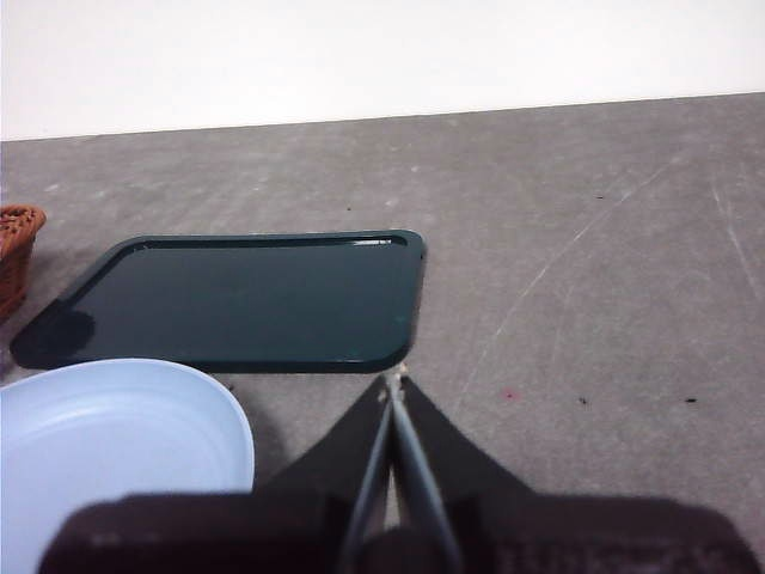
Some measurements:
Moving straight along its axis, the tool tip reaches the level of the plate @ x=99, y=431 after 14.2 cm.
In the left-right direction, the plate @ x=99, y=431 is displaced from the claw by 15.9 cm to the left.
Looking down the gripper's axis, the fingertips are behind the black tray @ x=314, y=301 by 23.8 cm.
The left/right displacement of the black tray @ x=314, y=301 relative to the tool tip is 5.4 cm to the left.
Pointing the TCP at the plate @ x=99, y=431 means moving it in the image down.
